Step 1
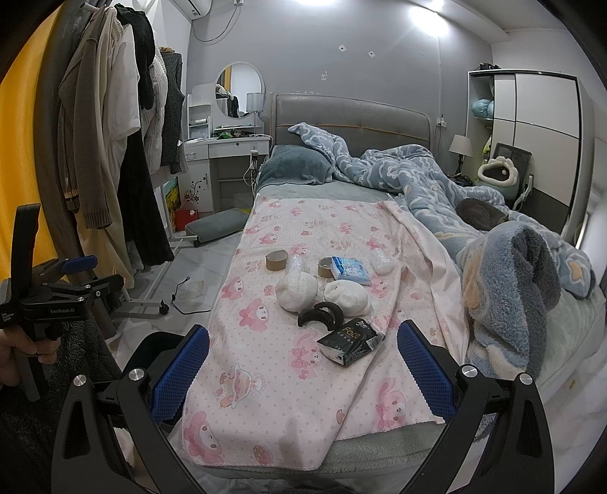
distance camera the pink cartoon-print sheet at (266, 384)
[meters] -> 0.237
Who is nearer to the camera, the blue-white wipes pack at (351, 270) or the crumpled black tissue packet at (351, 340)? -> crumpled black tissue packet
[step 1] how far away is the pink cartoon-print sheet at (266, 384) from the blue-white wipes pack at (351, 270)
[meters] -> 0.258
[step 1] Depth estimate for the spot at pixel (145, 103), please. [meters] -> 0.556
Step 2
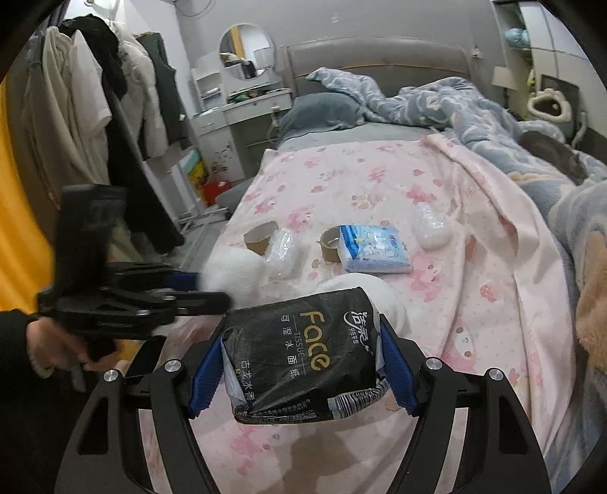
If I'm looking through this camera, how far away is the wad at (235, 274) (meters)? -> 0.180
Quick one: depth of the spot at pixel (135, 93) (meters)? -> 0.613
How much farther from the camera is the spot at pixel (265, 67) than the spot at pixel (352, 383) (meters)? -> 1.173
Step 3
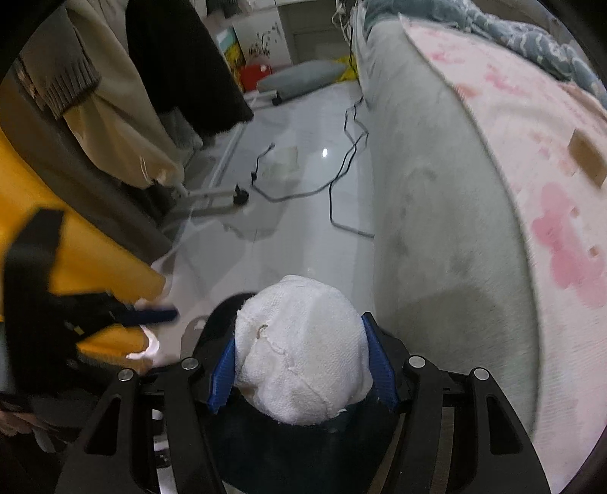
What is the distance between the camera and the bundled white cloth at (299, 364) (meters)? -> 0.084
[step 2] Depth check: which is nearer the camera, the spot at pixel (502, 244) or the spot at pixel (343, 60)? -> spot at pixel (502, 244)
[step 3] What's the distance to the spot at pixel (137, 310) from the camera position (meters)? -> 0.154
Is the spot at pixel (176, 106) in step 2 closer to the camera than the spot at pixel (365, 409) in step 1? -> no
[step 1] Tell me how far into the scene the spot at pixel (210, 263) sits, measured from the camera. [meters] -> 1.298
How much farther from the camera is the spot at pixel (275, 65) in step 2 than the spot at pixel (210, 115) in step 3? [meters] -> 0.893
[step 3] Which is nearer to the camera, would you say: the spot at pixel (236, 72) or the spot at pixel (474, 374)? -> spot at pixel (474, 374)
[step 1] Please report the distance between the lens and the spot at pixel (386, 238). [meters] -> 0.600
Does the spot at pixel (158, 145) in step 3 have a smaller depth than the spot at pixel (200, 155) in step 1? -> yes
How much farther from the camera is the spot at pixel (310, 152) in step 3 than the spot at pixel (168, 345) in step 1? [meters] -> 0.254
